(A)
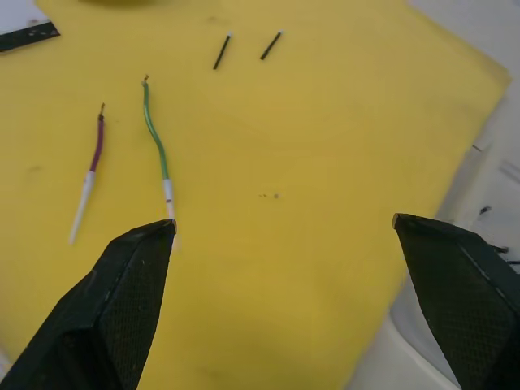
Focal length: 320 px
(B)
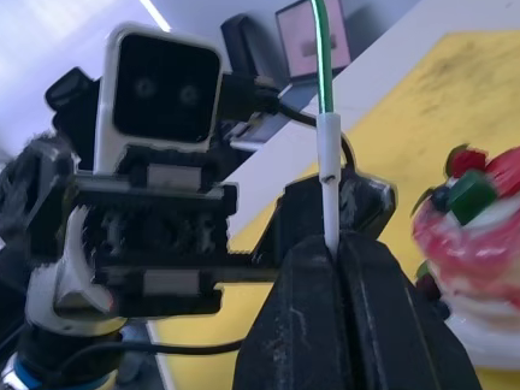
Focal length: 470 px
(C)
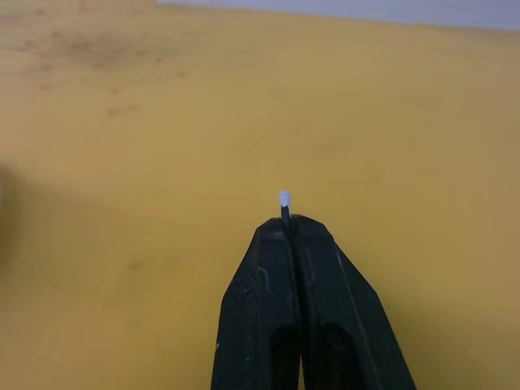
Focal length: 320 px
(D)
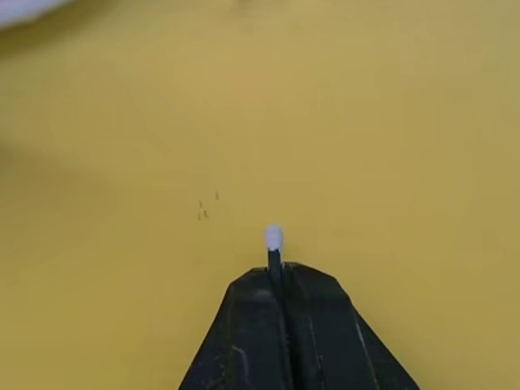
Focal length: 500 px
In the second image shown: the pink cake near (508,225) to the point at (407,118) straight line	31.2 cm
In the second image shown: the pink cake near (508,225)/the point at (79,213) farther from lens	The pink cake near (508,225)
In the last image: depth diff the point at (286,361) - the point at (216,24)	-11.7 cm
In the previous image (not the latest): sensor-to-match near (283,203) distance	10.8 cm
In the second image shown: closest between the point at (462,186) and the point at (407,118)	The point at (462,186)
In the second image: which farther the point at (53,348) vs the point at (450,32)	The point at (450,32)
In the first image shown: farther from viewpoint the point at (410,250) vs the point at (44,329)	The point at (410,250)
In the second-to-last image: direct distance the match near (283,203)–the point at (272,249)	3.3 cm
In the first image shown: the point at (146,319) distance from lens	7.6 cm
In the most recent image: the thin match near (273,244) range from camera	10.5 cm
